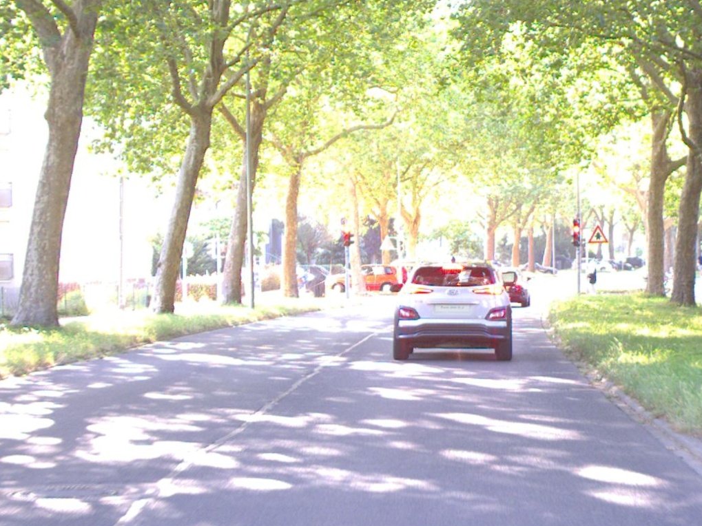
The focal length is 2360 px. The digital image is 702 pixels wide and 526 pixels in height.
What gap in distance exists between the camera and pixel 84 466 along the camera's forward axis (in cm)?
1856

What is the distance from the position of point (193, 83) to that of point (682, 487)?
44.6 m

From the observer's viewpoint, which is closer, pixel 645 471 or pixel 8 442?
pixel 645 471

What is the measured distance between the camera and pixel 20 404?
88.6ft

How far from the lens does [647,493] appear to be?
1628 centimetres

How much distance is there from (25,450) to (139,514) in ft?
17.0

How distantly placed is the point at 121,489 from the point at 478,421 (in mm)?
8163

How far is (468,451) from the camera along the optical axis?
65.8 ft

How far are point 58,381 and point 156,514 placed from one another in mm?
17132

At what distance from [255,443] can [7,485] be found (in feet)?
13.9

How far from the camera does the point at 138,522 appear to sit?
14.5 m

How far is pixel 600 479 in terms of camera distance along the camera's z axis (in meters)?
17.5

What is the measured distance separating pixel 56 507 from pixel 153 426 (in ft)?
25.8

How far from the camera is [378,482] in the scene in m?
17.0

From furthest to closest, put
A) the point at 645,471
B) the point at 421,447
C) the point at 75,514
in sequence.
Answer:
the point at 421,447
the point at 645,471
the point at 75,514

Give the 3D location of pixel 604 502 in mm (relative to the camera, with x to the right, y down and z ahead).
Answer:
(1693, 1595, 15702)

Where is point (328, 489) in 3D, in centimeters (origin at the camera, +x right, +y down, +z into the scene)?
(-15, 158, 1651)

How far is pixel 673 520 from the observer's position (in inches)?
575

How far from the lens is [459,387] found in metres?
31.0

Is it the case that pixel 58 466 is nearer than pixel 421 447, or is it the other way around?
pixel 58 466

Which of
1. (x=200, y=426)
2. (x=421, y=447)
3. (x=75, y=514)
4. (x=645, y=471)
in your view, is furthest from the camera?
(x=200, y=426)

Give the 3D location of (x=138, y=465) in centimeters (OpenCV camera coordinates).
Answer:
(-166, 158, 1855)

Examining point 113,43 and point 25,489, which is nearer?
point 25,489
